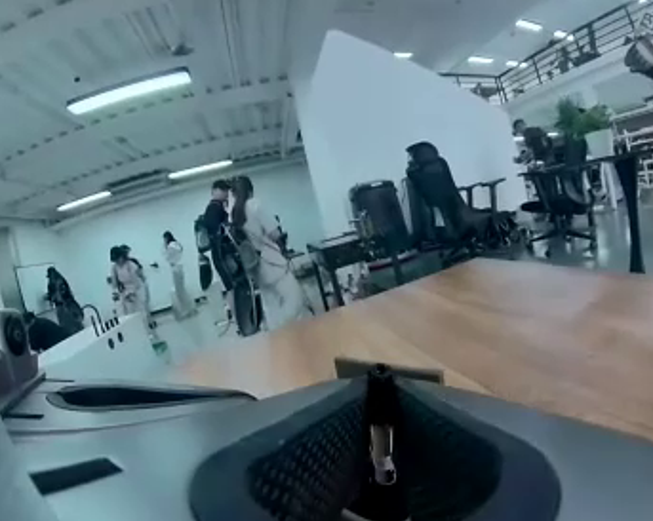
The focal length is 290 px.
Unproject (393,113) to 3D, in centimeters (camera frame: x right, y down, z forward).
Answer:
(87.4, -206.4, 362.7)

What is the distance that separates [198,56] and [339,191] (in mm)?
2068

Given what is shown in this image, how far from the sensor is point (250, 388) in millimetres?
523

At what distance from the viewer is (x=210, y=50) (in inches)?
90.84

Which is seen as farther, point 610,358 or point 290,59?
point 290,59

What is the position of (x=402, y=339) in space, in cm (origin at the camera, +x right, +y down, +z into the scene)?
(14.4, 15.6, 53.7)

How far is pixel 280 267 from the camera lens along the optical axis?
2.301 metres

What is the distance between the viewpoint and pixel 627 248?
1482 mm

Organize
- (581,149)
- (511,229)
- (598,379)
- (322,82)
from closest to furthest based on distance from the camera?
(598,379) < (581,149) < (511,229) < (322,82)

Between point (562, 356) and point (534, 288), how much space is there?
0.291 m

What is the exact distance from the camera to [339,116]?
11.015ft

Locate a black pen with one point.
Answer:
(377,434)

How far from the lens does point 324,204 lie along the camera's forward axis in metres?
3.287

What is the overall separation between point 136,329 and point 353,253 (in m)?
2.786

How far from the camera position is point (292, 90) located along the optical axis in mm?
3067

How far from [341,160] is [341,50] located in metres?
1.682

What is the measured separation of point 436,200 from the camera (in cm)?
196.9

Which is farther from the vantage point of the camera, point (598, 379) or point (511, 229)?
point (511, 229)
